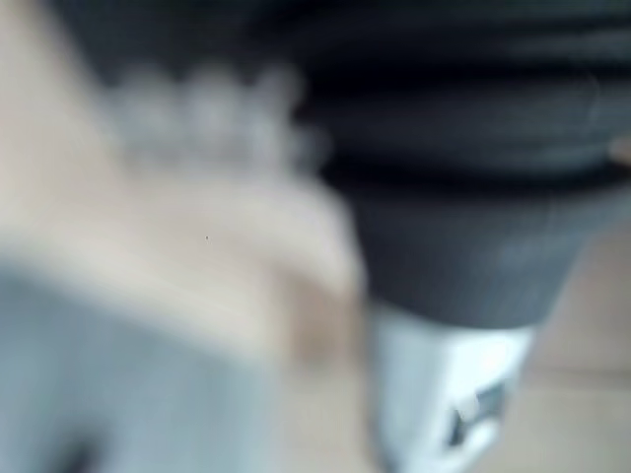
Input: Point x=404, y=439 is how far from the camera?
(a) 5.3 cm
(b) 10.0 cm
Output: b
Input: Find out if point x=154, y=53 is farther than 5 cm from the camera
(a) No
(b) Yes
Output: b
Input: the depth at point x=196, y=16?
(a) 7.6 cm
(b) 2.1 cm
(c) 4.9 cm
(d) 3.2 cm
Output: a
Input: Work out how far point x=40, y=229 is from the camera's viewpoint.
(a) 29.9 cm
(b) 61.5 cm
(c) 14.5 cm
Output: c
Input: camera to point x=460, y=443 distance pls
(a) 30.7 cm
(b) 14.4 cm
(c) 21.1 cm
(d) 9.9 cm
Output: d
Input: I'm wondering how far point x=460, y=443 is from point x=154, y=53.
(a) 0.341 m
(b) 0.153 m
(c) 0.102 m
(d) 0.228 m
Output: b
